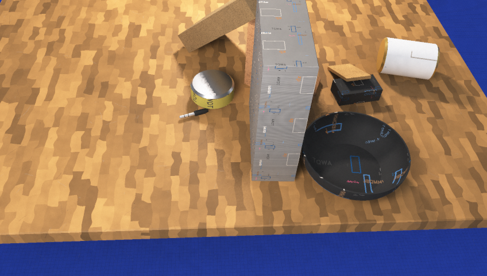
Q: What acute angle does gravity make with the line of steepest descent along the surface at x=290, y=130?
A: 0 degrees.
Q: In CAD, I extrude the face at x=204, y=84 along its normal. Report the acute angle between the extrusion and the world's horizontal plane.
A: 90 degrees.
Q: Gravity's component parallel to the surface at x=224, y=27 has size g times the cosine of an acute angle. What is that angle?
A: 0 degrees.
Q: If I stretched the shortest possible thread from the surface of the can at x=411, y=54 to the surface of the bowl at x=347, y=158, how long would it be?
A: 0.178 metres.
